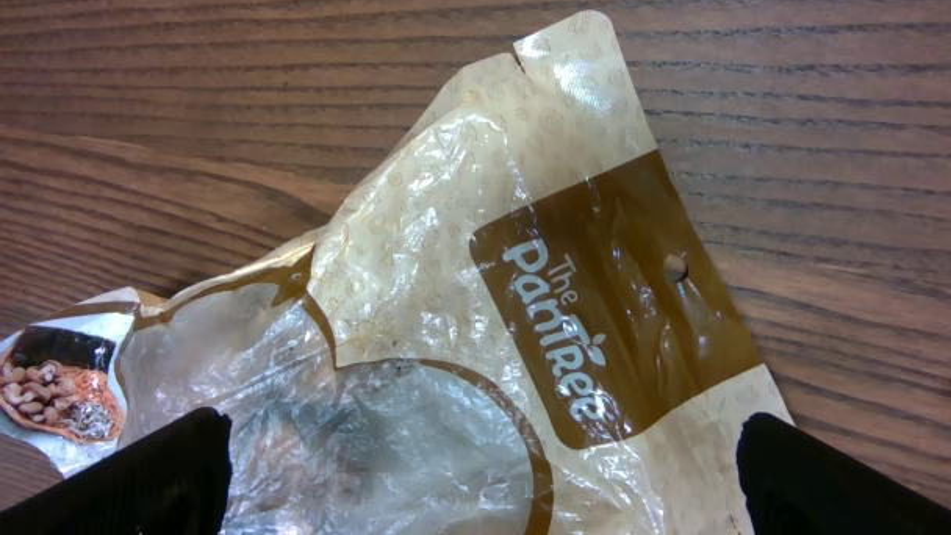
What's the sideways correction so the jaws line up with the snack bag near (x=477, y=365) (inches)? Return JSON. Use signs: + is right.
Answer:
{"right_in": -0.2}
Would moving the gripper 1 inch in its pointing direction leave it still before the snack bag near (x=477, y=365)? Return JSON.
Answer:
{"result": true}
